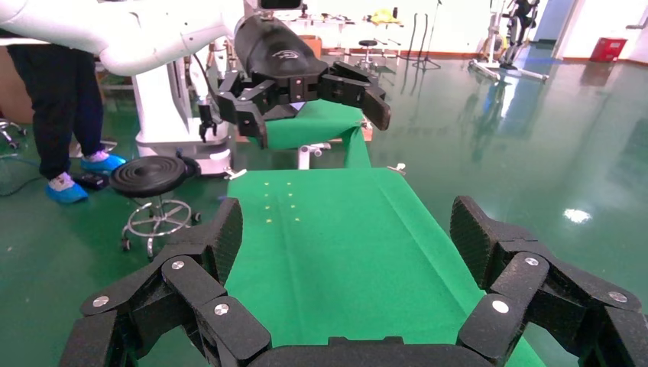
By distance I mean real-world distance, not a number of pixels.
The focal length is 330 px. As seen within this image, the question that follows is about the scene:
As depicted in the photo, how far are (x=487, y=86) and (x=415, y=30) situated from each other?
136.9cm

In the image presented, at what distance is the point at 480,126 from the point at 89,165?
120.58 inches

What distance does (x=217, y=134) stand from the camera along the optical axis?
6.407 ft

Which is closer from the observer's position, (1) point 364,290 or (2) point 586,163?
(1) point 364,290

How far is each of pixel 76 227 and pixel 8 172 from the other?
88.2 cm

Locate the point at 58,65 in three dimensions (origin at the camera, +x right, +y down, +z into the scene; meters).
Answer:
(-1.202, -0.547, 1.481)

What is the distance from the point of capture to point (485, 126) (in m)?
3.052

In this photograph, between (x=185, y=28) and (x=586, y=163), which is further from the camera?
(x=586, y=163)

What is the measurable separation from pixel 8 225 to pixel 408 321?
196.5 cm

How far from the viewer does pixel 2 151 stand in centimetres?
225.8

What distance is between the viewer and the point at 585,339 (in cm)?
9.1

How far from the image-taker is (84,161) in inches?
78.01

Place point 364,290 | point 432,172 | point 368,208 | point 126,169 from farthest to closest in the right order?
point 432,172, point 126,169, point 368,208, point 364,290

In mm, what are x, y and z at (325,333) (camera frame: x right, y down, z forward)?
(-2, 265, 602)

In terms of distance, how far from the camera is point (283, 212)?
903 millimetres

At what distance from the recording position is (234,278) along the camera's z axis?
0.694m

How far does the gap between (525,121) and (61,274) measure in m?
3.653

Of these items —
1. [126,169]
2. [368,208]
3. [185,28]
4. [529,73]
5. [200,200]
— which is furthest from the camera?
[529,73]

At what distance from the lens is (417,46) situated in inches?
191.57

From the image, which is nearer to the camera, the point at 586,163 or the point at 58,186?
the point at 58,186

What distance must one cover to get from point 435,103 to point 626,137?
168.1cm

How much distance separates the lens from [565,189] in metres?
2.205

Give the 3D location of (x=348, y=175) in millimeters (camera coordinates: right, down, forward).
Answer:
(72, -39, 1096)
